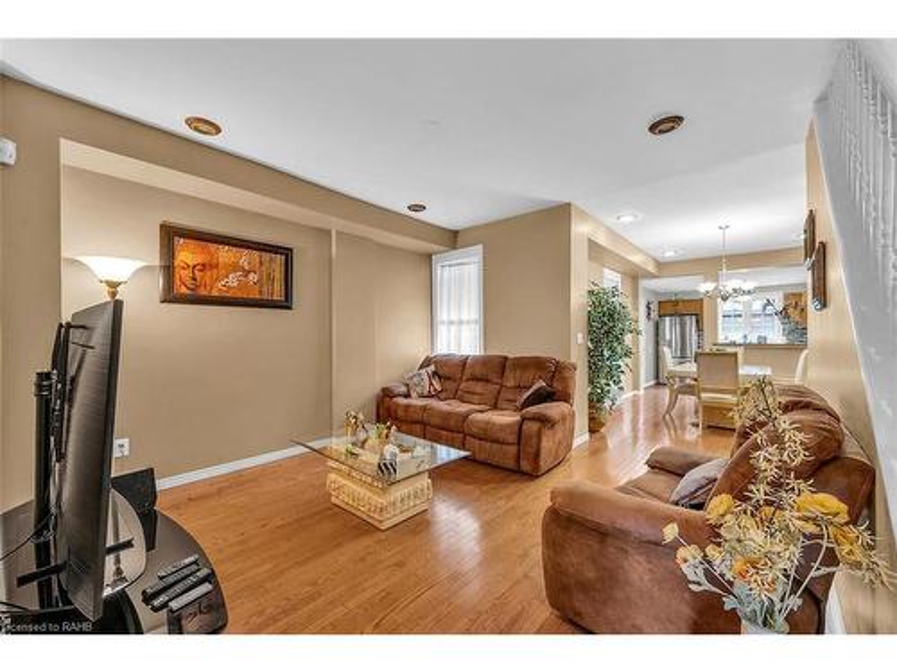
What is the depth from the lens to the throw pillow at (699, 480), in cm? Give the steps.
Edge pixels: (716, 458), (689, 508)
Physical size across the view ~ 23.3 cm
Size in pixels = sqrt((716 - 689)**2 + (508 - 458)**2) = 57 px
Focal length ~ 370 px
Distance = focal length * physical size / size in pixels = 370 * 23.3 / 57 = 151.2 cm
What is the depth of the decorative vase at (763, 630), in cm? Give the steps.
Edge pixels: (740, 626), (788, 629)
Physical size across the view ~ 11.7 cm
Size in pixels = sqrt((788 - 740)**2 + (629 - 626)**2) = 48 px
Distance = focal length * physical size / size in pixels = 370 * 11.7 / 48 = 90.2 cm
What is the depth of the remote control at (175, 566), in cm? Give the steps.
Edge pixels: (157, 575), (199, 558)
Physical size across the view ~ 10.3 cm
Size in pixels = sqrt((199 - 157)**2 + (575 - 558)**2) = 45 px
Distance = focal length * physical size / size in pixels = 370 * 10.3 / 45 = 84.7 cm
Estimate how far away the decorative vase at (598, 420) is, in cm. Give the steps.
Edge pixels: (594, 404), (594, 433)
Physical size across the view ~ 34.1 cm
Size in pixels = 433 - 404 = 29 px
Distance = focal length * physical size / size in pixels = 370 * 34.1 / 29 = 435.1 cm
